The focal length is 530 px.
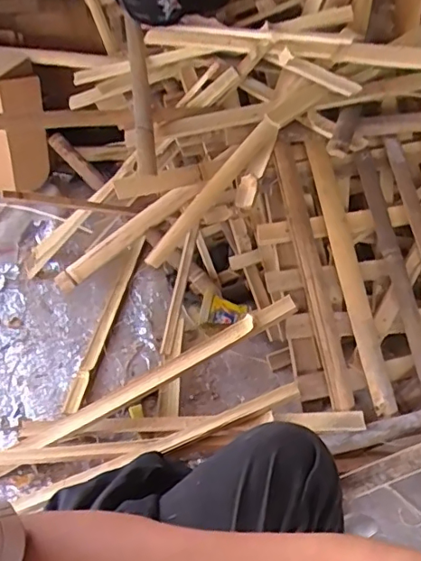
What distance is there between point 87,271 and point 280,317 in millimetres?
321

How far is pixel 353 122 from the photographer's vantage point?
2.851ft

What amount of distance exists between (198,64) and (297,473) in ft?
2.48

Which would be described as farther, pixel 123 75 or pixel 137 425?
pixel 123 75

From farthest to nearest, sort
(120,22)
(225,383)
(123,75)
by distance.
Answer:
(120,22) > (123,75) > (225,383)

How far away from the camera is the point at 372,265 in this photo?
848mm

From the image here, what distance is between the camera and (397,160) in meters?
0.88

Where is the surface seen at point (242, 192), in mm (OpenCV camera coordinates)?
(50, -133, 827)

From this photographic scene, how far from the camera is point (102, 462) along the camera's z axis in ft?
2.49

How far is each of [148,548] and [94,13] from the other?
46.92 inches

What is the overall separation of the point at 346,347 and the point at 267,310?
0.16 metres

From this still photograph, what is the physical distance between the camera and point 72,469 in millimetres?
765

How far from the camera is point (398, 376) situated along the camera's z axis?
2.644 ft

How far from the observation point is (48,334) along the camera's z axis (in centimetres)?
94.6

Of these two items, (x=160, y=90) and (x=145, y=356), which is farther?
(x=160, y=90)

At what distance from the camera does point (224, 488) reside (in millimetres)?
544

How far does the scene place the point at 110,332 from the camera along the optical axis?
94.3 centimetres

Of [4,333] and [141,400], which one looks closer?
[141,400]

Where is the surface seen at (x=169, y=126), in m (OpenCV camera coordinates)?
(-0.067, -0.256, 0.925)

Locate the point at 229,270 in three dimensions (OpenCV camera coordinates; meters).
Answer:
(0.036, -0.018, 1.006)

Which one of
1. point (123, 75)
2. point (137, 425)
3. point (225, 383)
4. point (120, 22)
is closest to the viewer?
point (137, 425)

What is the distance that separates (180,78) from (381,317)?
587 millimetres

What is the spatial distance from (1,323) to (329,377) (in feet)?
1.91
